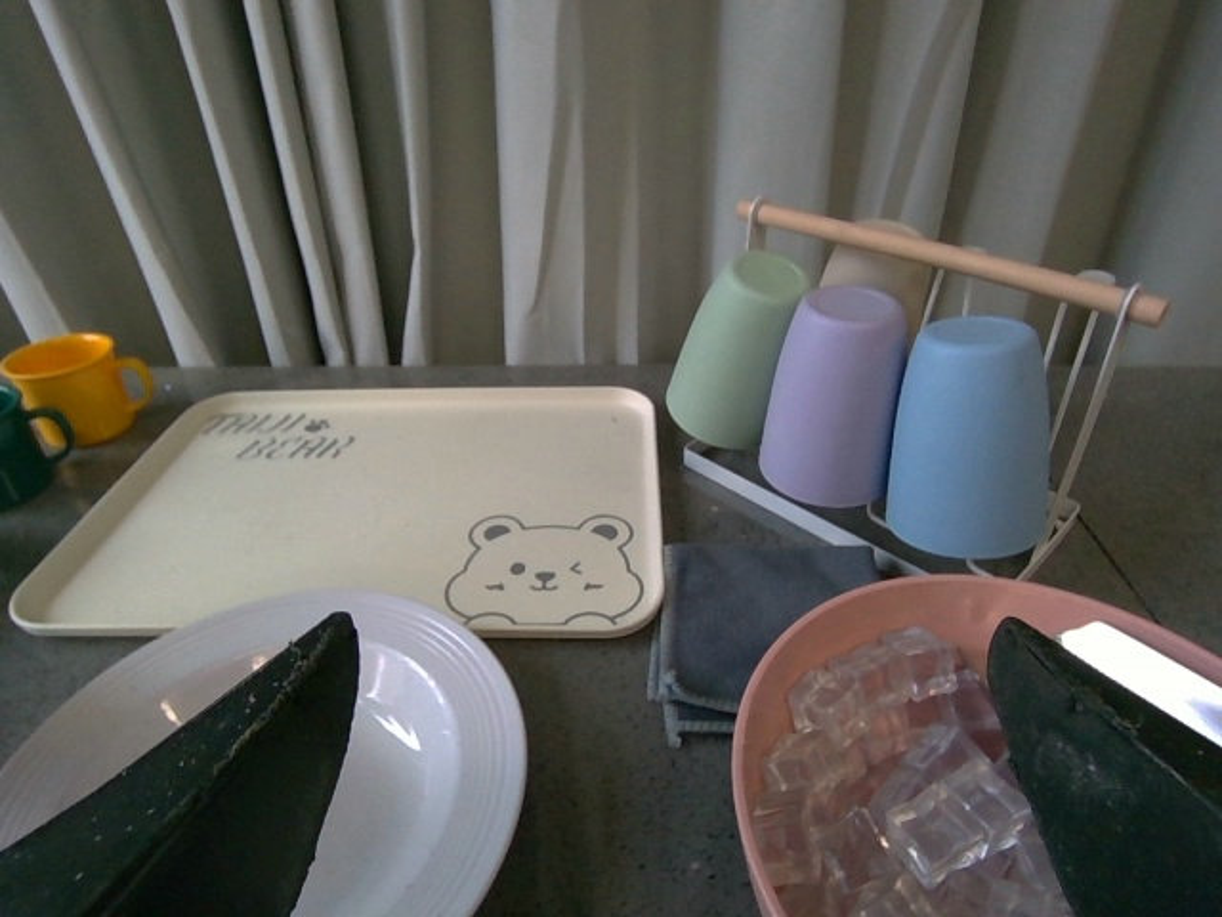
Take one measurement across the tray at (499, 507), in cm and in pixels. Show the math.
Real span ~ 38.3 cm
Opposite edges: (88, 511), (659, 511)
Span in the image = 659 - 88 = 571 px
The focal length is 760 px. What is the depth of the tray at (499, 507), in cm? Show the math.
Depth = focal length * real span / span in the image = 760 * 38.3 / 571 = 51.0 cm
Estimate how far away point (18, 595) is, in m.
0.437
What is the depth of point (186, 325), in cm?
68.9
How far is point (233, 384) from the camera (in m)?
0.679
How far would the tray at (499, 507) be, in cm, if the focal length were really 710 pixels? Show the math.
Depth = focal length * real span / span in the image = 710 * 38.3 / 571 = 47.6 cm
